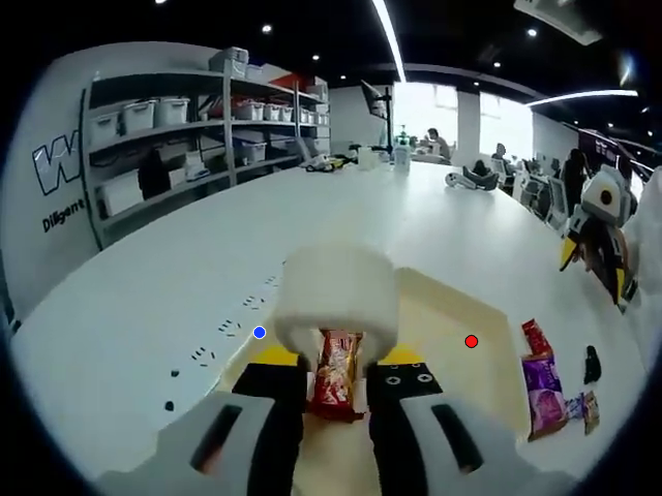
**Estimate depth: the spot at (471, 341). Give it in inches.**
approximately 6.0 inches

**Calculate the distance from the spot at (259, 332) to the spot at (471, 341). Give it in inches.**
approximately 6.9 inches

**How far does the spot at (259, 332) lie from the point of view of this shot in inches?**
approximately 5.7 inches

